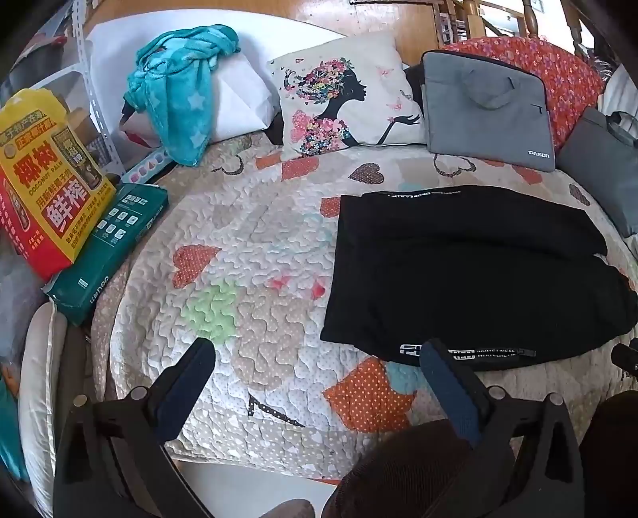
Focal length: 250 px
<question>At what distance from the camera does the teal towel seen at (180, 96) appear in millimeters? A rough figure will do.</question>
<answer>446</answer>
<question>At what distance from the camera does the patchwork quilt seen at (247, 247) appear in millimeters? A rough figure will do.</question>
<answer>379</answer>
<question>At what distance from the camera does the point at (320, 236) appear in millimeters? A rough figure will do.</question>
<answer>372</answer>
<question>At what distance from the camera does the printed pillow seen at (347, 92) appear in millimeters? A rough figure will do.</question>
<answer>466</answer>
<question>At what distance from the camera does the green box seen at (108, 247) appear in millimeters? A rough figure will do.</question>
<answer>332</answer>
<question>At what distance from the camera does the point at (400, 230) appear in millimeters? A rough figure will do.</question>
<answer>313</answer>
